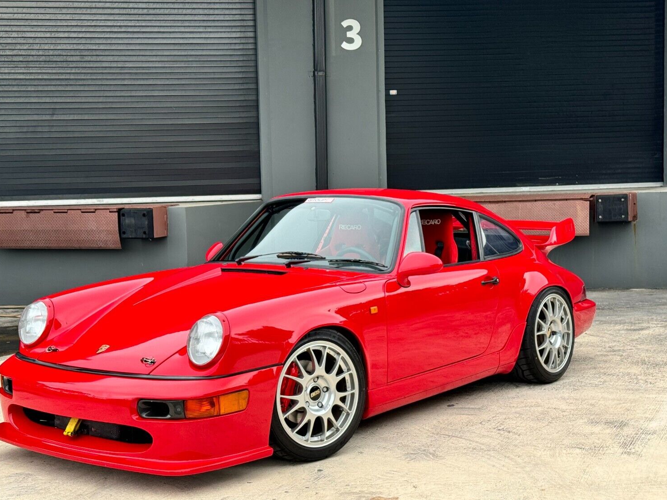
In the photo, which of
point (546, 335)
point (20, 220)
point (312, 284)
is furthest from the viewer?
point (20, 220)

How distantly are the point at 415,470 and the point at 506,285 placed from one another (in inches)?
64.4

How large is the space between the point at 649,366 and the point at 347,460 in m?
2.77

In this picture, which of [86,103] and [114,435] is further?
[86,103]

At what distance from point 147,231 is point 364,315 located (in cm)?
531

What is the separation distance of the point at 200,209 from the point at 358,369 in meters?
5.59

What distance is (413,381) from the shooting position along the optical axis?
4358 mm

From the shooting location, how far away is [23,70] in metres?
9.85

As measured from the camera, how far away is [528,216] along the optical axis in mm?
9241

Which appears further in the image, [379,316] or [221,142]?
[221,142]

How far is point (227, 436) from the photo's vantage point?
343 cm

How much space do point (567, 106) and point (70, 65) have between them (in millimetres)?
6064

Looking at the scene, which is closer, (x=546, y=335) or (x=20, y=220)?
(x=546, y=335)

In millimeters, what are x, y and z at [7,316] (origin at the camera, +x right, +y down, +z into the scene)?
(-3375, 688, 8623)

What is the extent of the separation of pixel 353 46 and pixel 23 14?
3905 mm

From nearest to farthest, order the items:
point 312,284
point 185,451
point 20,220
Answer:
1. point 185,451
2. point 312,284
3. point 20,220

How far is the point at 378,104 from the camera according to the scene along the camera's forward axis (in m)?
10.0

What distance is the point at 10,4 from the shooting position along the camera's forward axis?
9.77 m

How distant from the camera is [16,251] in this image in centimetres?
951

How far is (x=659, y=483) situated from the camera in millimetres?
3519

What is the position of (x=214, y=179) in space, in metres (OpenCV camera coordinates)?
(-1.43, -0.85, 10.10)

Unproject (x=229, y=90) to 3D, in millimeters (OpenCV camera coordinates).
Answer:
(-1258, -1930, 10075)

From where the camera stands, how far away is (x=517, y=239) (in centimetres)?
540
